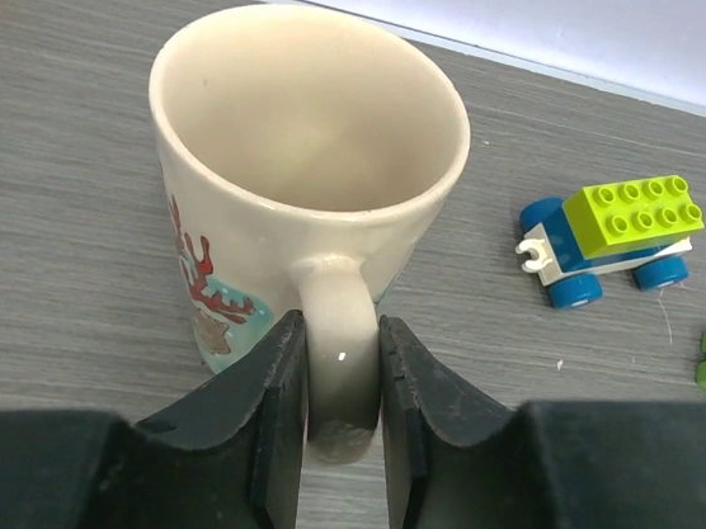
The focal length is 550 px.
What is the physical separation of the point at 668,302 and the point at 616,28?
0.195 m

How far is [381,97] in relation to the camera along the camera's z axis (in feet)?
0.597

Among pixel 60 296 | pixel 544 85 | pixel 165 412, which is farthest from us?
pixel 544 85

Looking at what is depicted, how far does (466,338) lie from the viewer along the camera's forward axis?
0.295m

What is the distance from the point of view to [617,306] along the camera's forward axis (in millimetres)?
326

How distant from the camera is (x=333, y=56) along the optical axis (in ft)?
0.587

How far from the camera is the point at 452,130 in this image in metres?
0.160

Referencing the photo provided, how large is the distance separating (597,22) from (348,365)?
1.183 feet

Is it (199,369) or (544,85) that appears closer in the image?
(199,369)

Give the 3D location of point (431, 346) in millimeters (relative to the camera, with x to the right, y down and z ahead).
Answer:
(41, 43, 288)

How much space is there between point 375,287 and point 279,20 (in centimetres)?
8.7

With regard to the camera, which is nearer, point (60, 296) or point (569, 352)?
point (60, 296)

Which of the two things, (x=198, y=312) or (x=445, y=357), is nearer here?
(x=198, y=312)

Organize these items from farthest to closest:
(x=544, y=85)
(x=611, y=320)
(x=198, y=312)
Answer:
(x=544, y=85), (x=611, y=320), (x=198, y=312)

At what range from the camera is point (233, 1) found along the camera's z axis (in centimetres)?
35.0

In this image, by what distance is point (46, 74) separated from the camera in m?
0.299

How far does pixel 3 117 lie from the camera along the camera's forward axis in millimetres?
283

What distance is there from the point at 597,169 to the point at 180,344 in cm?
28.6

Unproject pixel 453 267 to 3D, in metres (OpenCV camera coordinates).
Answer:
(0.057, 0.001, 0.310)

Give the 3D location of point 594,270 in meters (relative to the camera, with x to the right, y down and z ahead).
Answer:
(0.135, 0.004, 0.306)

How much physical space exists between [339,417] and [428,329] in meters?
0.170

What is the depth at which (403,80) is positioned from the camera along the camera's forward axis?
17.5 centimetres

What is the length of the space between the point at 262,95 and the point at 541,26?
0.285 metres
